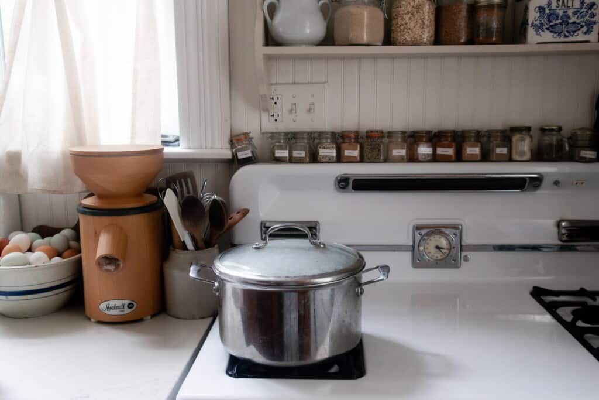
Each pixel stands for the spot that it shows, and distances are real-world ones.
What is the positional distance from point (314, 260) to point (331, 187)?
372 millimetres

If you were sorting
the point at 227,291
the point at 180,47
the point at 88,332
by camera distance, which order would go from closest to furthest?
the point at 227,291
the point at 88,332
the point at 180,47

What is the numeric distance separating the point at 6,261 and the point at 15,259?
0.07 feet

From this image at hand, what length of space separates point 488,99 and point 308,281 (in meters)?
0.77

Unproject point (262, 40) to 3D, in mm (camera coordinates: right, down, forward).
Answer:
(-84, -367, 1162)

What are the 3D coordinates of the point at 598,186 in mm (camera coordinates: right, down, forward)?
(727, -33, 1227)

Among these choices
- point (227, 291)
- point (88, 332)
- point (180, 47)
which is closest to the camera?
point (227, 291)

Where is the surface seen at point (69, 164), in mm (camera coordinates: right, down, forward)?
(-586, -91, 1282)

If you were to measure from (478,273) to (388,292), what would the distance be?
238 millimetres

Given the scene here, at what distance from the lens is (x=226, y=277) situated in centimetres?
90

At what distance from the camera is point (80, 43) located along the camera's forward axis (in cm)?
126

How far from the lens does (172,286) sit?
3.71 feet

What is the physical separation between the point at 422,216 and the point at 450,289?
0.19 meters

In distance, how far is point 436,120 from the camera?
133 cm

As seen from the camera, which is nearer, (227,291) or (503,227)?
(227,291)

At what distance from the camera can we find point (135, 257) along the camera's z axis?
1125 millimetres

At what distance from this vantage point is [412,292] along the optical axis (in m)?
1.24

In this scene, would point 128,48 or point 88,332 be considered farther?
point 128,48

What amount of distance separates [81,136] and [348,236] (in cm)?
72

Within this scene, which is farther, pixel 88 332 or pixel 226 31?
pixel 226 31

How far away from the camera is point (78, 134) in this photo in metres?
1.28

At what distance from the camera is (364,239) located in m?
1.27

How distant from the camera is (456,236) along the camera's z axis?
49.4 inches
